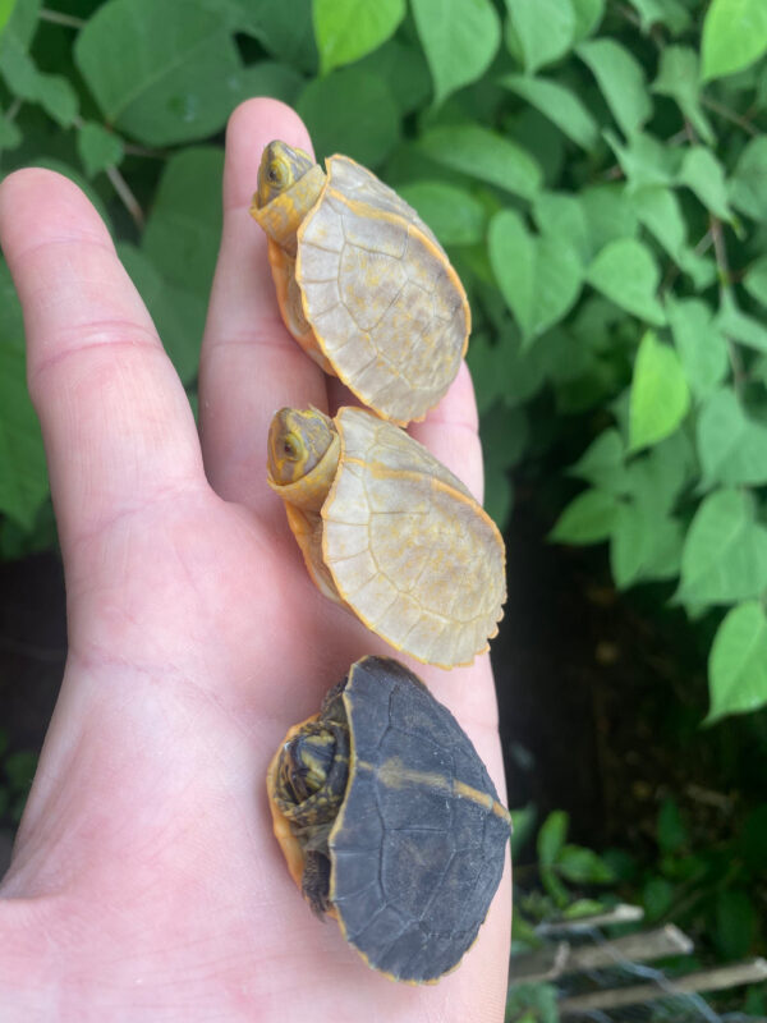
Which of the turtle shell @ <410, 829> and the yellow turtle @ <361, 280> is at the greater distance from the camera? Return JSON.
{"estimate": "yellow turtle"}
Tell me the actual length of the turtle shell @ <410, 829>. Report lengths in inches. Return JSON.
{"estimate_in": 1.6}
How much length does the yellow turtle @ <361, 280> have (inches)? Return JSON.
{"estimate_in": 1.8}
